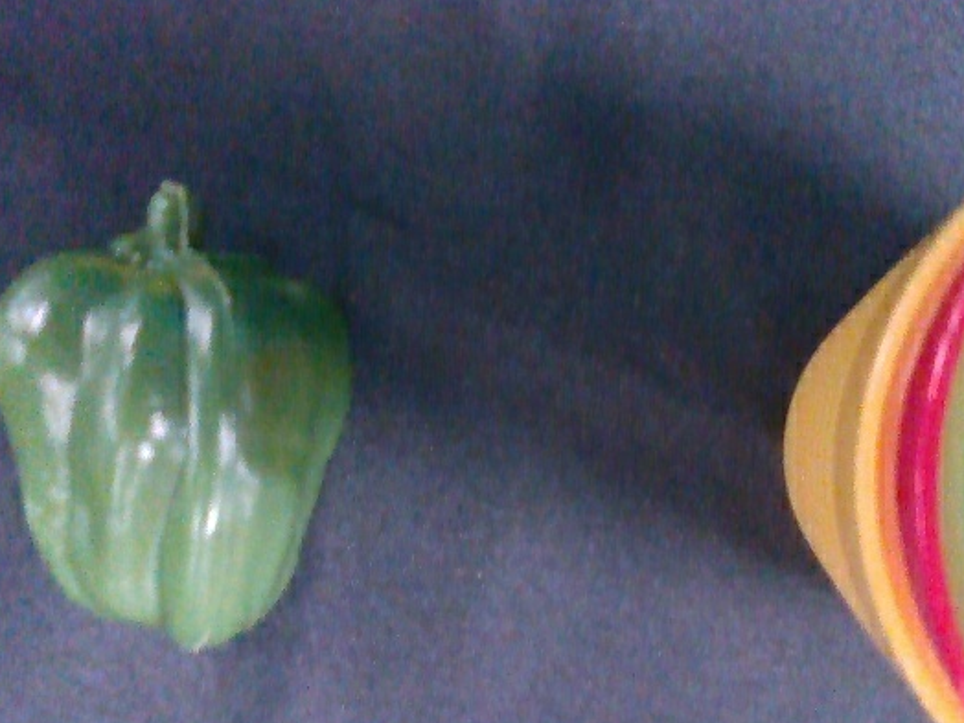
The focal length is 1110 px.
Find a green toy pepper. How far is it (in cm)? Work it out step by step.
Pixel: (166, 466)
Edges: (3, 297), (304, 530)
Size in the image = √((304 - 3)² + (530 - 297)²) = 381 px
Physical size ≈ 5.2 cm
Depth = focal length × physical size / size in the image = 1110 × 5.2 / 381 = 15.1 cm
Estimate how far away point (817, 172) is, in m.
0.186
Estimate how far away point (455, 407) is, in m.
0.188
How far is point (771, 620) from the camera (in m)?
0.187
